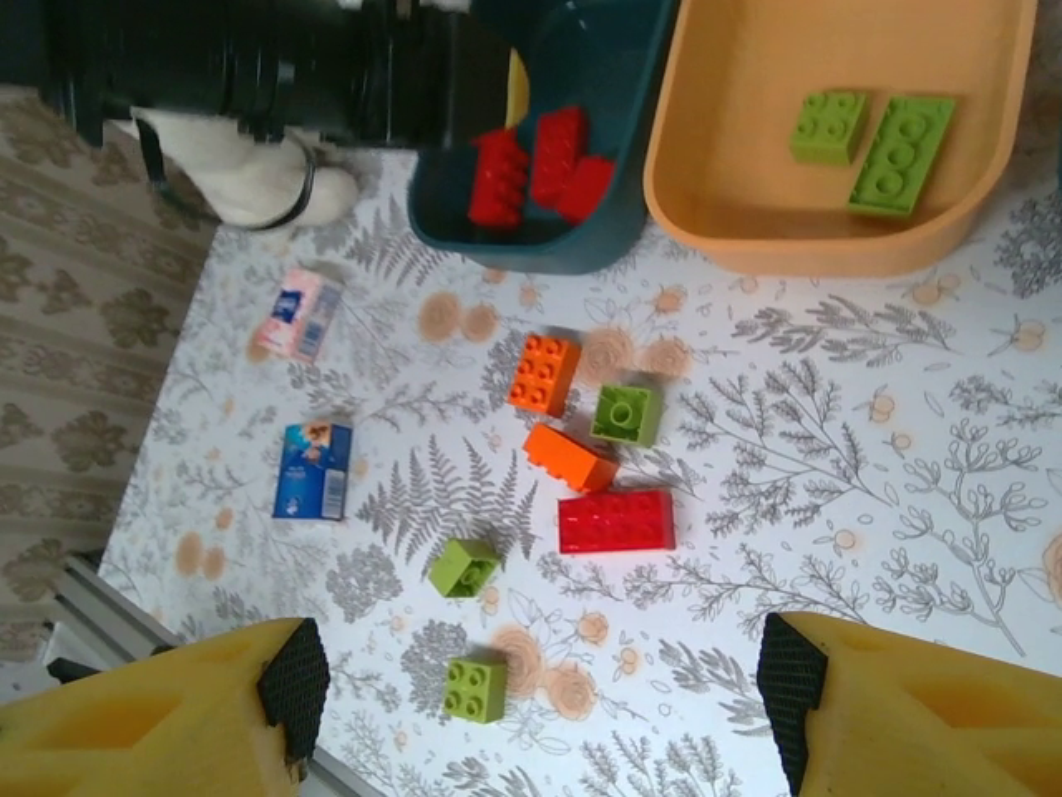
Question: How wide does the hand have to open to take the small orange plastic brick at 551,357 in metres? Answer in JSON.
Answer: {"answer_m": 0.034}

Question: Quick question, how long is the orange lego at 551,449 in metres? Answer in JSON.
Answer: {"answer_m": 0.054}

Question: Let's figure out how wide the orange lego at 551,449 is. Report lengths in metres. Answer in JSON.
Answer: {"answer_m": 0.023}

